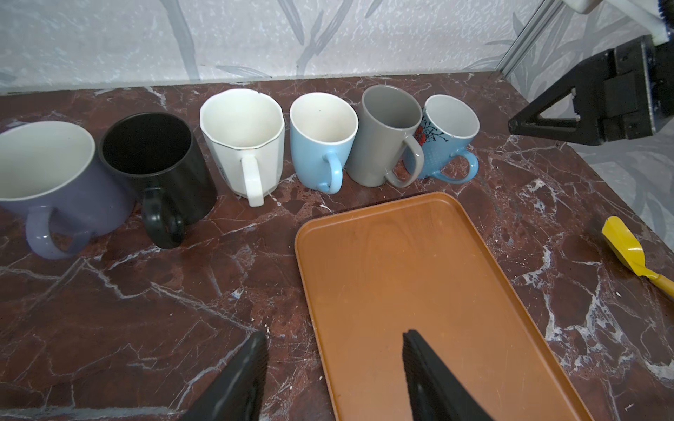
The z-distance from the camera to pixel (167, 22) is 374 mm.
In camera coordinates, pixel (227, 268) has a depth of 281 mm.
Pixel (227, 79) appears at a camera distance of 468 mm.
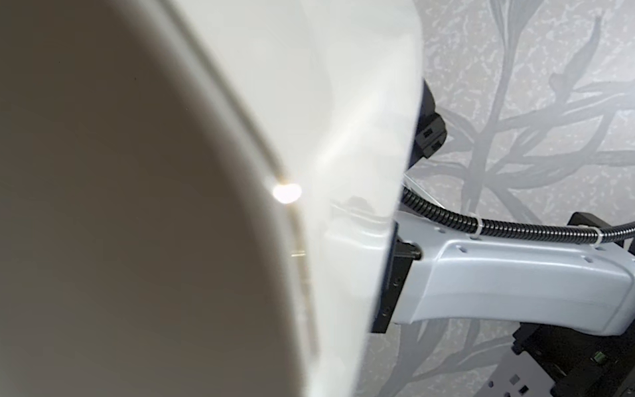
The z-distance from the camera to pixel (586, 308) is 364 mm.
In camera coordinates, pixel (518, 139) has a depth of 751 mm.
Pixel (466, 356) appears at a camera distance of 815 mm.
